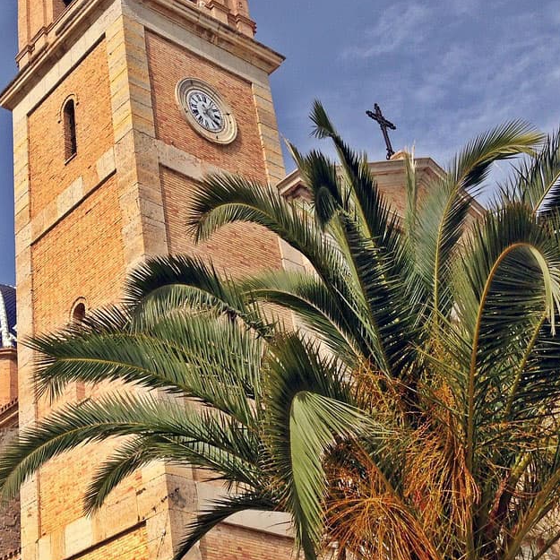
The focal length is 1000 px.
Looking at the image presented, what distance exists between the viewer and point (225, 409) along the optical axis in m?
7.17

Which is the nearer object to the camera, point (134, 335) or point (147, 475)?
point (134, 335)

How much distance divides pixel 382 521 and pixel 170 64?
1044 centimetres

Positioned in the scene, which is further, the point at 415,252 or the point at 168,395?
the point at 168,395

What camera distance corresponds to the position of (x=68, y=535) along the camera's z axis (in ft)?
40.4

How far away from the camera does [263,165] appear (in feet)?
53.0

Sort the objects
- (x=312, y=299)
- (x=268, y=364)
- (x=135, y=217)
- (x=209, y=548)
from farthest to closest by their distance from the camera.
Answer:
(x=135, y=217)
(x=209, y=548)
(x=312, y=299)
(x=268, y=364)

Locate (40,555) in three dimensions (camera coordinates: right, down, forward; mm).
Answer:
(-3027, 3479, 12599)

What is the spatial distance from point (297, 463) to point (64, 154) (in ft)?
36.9

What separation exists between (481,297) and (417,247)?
1284mm

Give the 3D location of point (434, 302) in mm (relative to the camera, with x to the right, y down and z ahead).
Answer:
(1138, 165, 7390)

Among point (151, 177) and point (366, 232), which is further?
point (151, 177)

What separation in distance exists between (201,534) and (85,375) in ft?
5.20

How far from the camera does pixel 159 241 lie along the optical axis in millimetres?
13187

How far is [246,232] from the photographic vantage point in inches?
577

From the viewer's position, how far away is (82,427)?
7857 mm

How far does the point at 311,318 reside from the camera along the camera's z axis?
7782mm

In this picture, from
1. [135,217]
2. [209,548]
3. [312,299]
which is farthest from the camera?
[135,217]

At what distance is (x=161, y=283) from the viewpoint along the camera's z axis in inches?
304

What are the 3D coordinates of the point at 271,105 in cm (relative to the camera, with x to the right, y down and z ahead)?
(-15, -298, 1718)

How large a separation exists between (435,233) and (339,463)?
6.25 feet

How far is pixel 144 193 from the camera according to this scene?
530 inches

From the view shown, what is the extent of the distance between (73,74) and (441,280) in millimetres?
10264
